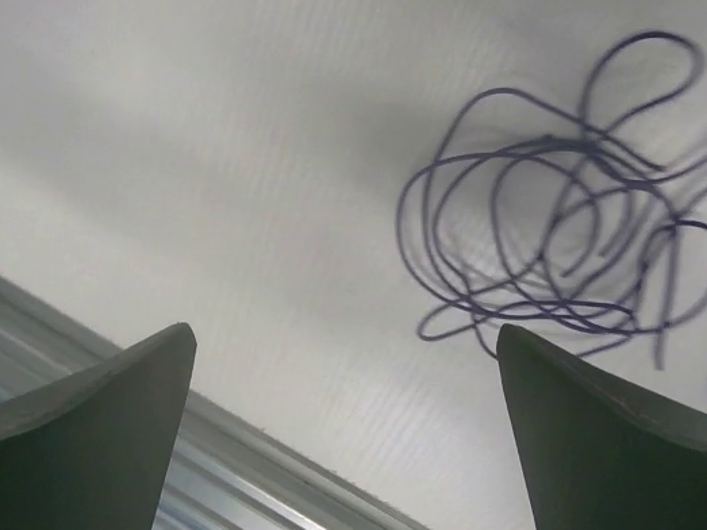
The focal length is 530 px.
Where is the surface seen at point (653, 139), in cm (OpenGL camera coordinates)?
(10.3, 4.3, -18.3)

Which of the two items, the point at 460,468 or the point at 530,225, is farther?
the point at 460,468

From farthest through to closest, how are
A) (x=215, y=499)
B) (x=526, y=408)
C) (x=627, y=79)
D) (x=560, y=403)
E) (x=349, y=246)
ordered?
(x=215, y=499)
(x=349, y=246)
(x=627, y=79)
(x=526, y=408)
(x=560, y=403)

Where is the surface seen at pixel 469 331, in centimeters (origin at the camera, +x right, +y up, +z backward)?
(5.0, -2.9, -22.7)

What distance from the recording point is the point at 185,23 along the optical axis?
0.723ft

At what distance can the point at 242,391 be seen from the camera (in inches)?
10.97

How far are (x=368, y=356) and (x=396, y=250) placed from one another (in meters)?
0.055

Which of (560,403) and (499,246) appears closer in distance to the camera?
(560,403)

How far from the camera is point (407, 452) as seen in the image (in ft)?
0.849

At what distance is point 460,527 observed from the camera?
0.265 m

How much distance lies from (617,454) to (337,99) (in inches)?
6.57

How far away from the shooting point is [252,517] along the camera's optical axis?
0.309 metres

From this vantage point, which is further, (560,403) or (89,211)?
(89,211)

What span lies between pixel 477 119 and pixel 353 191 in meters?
0.057

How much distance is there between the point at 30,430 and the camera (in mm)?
76

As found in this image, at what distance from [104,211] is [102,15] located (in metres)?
0.091

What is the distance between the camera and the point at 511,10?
184 mm

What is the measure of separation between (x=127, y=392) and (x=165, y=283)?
0.562ft

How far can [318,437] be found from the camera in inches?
10.75

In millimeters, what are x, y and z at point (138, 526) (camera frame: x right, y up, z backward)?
(-47, -58, -113)

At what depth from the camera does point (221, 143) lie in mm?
234

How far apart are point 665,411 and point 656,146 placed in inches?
5.03

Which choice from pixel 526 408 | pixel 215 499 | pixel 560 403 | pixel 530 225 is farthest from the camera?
pixel 215 499
